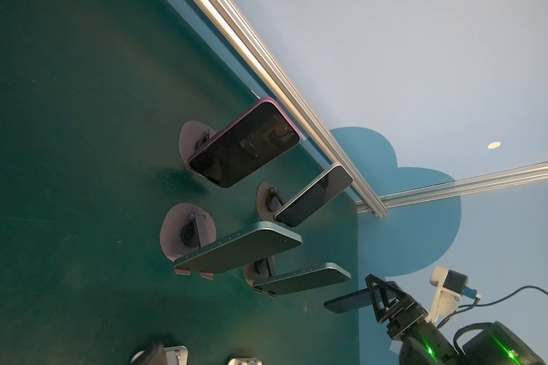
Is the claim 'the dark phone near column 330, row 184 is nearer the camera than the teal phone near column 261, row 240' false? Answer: yes
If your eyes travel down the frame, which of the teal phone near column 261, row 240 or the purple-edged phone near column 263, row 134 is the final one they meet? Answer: the teal phone
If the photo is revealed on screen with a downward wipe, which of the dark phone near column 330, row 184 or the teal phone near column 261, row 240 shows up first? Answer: the dark phone
